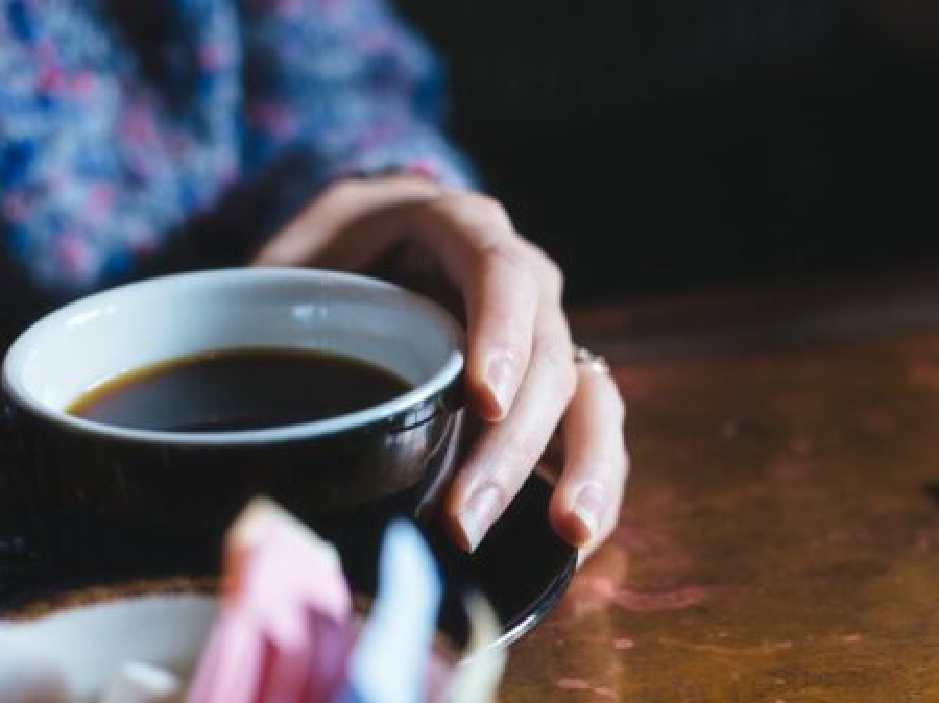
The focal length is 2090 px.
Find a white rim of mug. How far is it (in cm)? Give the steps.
Pixel: (241, 434)
Edges: (3, 376), (462, 351)
Span in the image = √((462 − 3)² + (376 − 351)²) = 460 px
Real span ≈ 10.2 cm
Distance from the camera = focal length × real span / span in the image = 2090 × 10.2 / 460 = 46.3 cm
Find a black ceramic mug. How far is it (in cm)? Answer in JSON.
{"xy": [199, 470], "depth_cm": 43.6}
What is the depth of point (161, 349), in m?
0.512
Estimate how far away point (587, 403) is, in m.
0.560
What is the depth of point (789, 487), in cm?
57.5
